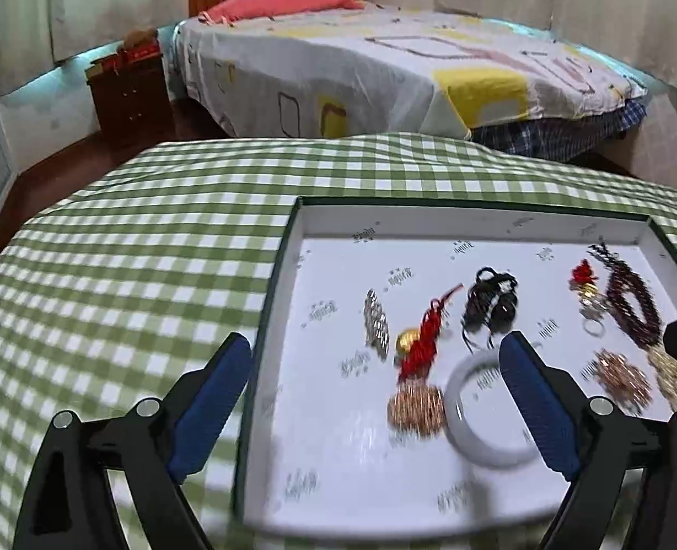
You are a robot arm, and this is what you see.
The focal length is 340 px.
Distance (the silver rhinestone clip at <376, 323>, the green-walled tray at <265, 332>): 7 cm.
the wooden nightstand at <127, 95>–the spot at pixel <316, 90> distance: 154 cm.
the bed at <404, 78> camera depth: 41 cm.
the green-walled tray at <265, 332> camera distance: 17 cm.
lens-to-green checked cloth at <116, 276> distance: 24 cm.
camera distance the wooden nightstand at <127, 95> minus the spot at pixel <477, 76>: 101 cm.
the red tassel charm at <426, 334> depth (from camera): 18 cm.
the silver rhinestone clip at <376, 323> depth from viewpoint: 21 cm.
